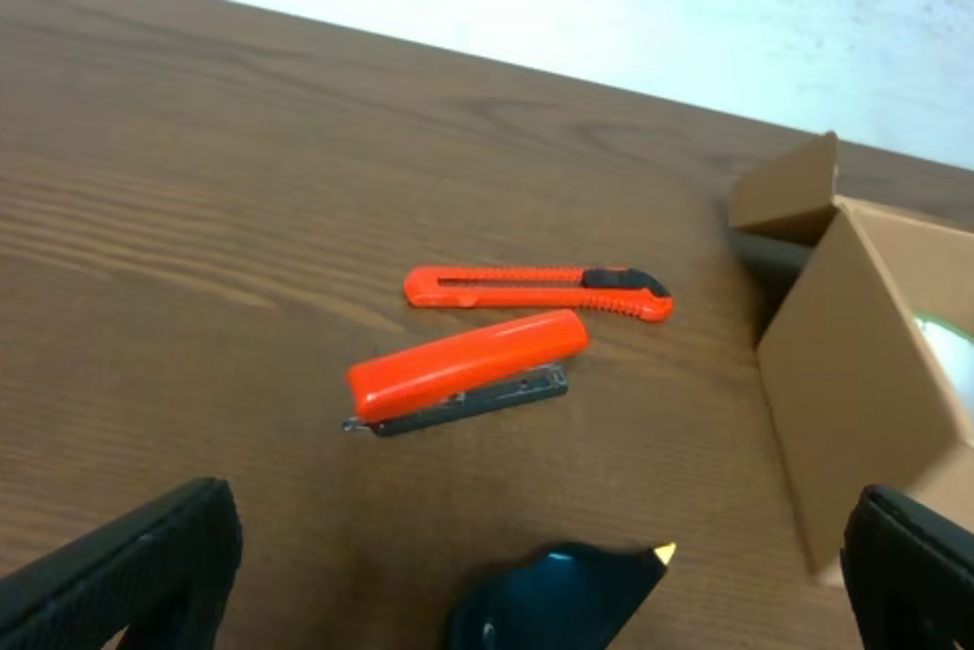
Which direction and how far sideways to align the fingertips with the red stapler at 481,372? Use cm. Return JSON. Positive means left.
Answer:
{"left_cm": 2.3}
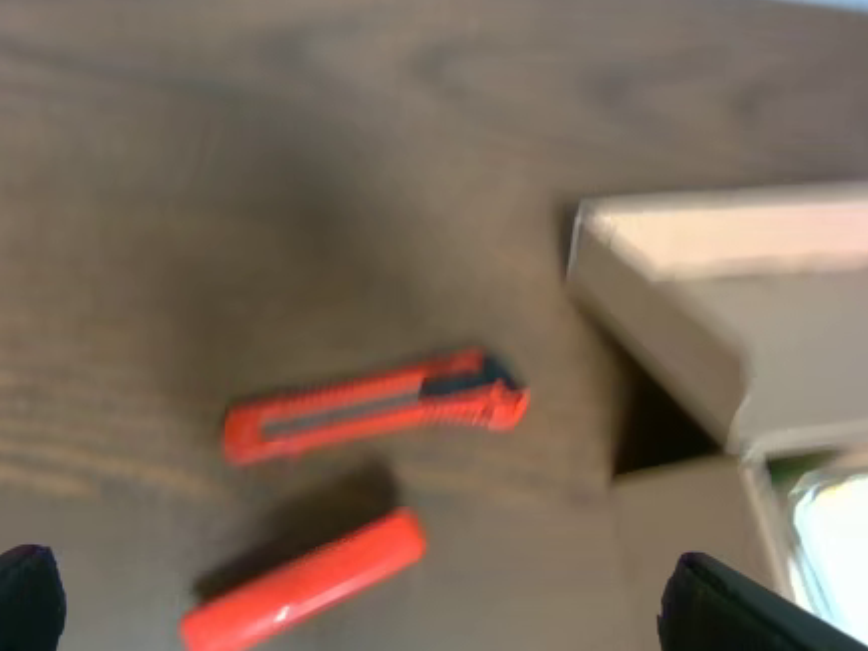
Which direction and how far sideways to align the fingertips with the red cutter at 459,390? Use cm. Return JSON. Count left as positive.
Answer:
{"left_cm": -4.9}
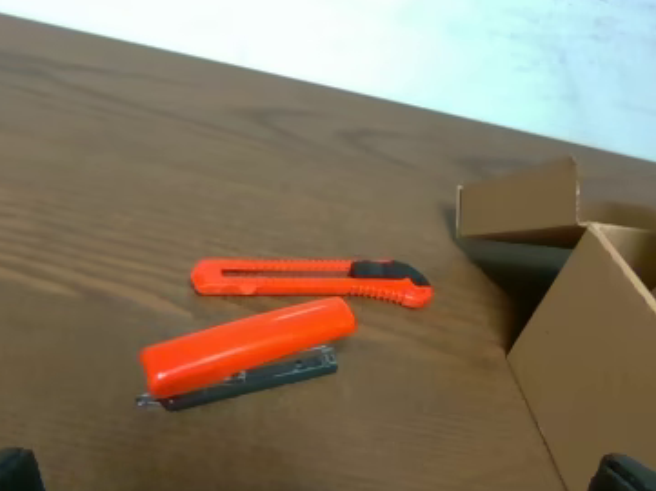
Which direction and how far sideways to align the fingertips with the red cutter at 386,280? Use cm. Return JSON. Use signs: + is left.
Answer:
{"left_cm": -4.6}
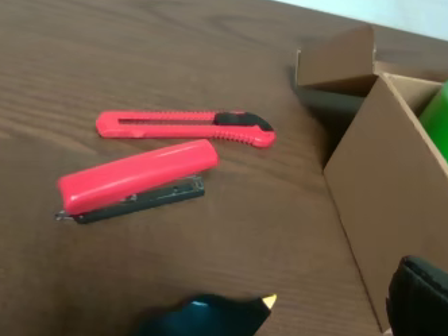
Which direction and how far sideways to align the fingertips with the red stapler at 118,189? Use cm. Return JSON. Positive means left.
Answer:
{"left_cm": 4.0}
